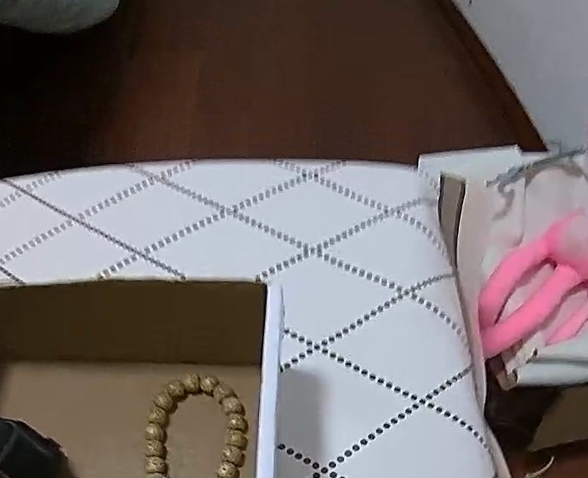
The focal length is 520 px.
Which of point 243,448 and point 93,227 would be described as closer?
point 243,448

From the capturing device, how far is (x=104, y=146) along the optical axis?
3.565 ft

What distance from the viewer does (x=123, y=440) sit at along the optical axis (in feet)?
0.78

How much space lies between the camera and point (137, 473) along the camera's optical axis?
0.23m

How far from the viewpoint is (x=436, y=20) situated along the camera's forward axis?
157.7 centimetres

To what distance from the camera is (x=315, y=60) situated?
133.3 centimetres

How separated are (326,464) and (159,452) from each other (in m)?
0.08

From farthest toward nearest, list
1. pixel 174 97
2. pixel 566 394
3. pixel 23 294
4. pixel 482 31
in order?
pixel 482 31
pixel 174 97
pixel 566 394
pixel 23 294

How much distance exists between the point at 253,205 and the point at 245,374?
4.93 inches

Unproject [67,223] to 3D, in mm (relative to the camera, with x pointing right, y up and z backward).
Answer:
(-154, 17, -334)

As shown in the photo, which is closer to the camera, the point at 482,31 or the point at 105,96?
the point at 105,96

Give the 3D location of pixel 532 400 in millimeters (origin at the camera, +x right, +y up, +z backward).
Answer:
(281, -182, -545)

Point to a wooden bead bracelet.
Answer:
(199, 463)

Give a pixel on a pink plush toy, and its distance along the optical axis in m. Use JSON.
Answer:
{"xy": [579, 251], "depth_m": 0.632}

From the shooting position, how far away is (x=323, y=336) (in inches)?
11.00

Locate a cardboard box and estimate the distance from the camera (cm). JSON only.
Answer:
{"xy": [266, 420], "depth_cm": 17.5}

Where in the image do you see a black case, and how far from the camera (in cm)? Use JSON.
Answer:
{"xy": [6, 441], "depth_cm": 19.0}

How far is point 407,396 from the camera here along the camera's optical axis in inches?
10.06

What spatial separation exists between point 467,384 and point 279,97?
1039 millimetres

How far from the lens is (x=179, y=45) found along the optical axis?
1383 millimetres

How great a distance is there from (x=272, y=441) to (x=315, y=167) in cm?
23.5
